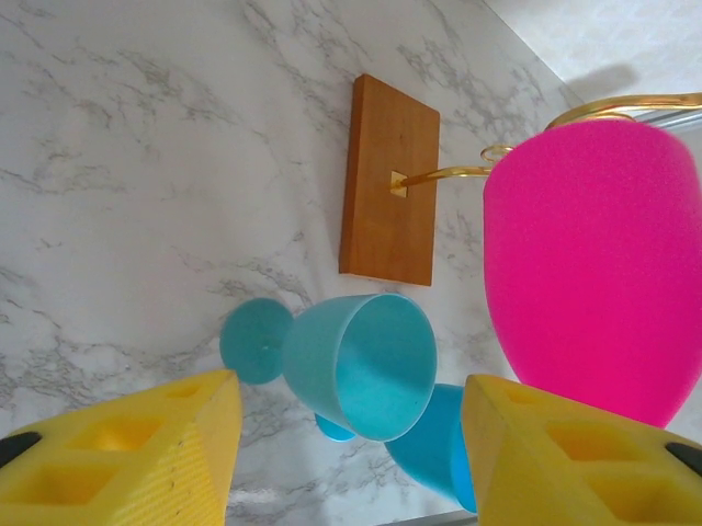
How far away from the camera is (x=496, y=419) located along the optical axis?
2.91 inches

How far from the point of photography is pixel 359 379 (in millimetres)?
296

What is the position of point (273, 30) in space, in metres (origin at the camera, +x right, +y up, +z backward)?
(-0.072, 0.220, -0.405)

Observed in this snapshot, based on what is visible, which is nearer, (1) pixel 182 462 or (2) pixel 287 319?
(1) pixel 182 462

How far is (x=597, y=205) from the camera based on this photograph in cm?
14.7

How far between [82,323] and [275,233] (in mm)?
169

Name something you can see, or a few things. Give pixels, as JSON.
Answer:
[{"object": "wine glass rack", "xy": [389, 181]}]

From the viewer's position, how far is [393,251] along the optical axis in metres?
0.458

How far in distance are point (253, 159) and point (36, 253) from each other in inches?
7.15

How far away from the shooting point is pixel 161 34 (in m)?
0.341

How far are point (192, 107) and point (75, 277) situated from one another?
0.531 ft

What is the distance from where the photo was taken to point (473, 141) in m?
0.593

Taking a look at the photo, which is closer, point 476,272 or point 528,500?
point 528,500

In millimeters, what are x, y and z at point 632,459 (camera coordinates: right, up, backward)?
(40, -28, -60)

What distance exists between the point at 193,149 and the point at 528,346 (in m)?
0.305

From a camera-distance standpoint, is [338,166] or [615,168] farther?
[338,166]

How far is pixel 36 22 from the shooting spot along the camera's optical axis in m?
0.291

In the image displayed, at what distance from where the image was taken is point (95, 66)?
0.311 meters
